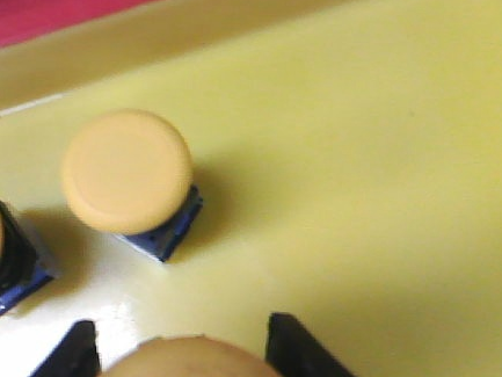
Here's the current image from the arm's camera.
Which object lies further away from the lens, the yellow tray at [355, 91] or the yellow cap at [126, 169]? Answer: the yellow tray
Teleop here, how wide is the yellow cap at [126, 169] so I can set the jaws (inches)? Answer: 1.5 inches
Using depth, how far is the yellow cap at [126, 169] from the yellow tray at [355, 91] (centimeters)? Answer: 12.9 centimeters
